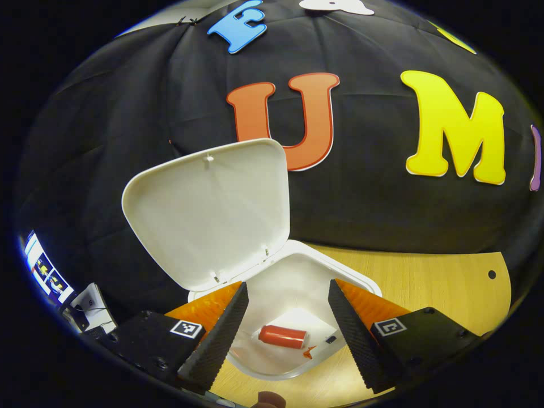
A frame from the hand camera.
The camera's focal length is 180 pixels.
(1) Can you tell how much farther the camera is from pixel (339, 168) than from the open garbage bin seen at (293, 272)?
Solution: 11.8 cm.
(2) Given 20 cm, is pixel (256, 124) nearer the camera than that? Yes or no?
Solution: no
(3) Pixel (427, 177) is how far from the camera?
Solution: 29.5 cm or so.
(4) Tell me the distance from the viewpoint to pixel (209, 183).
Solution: Roughly 16.8 cm.
